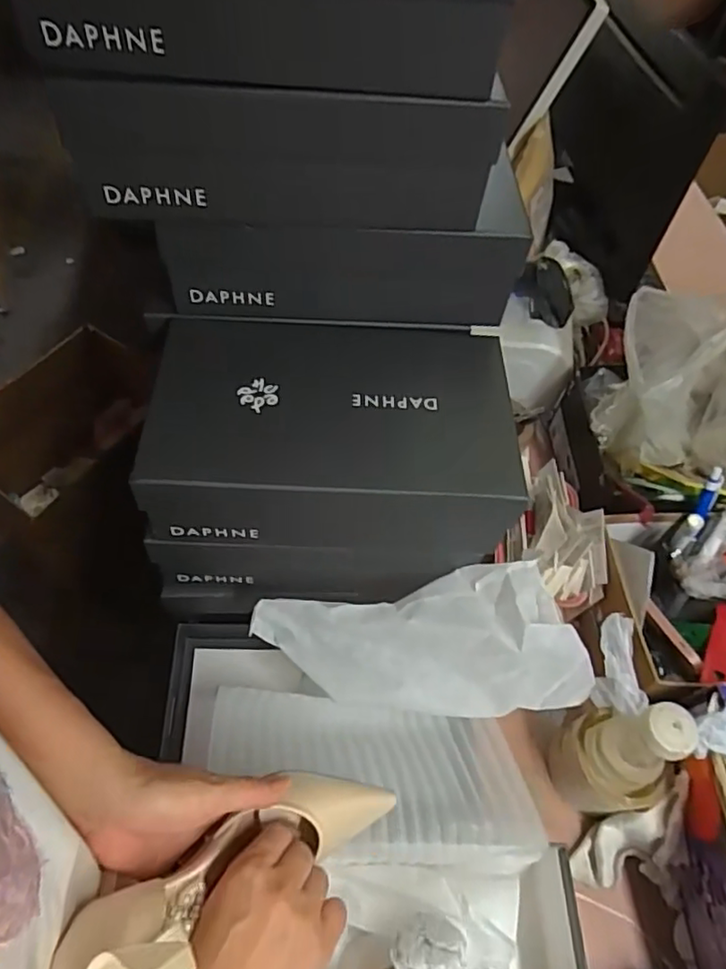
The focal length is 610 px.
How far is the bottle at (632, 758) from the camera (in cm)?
54.3
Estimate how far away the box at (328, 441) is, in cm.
54.1
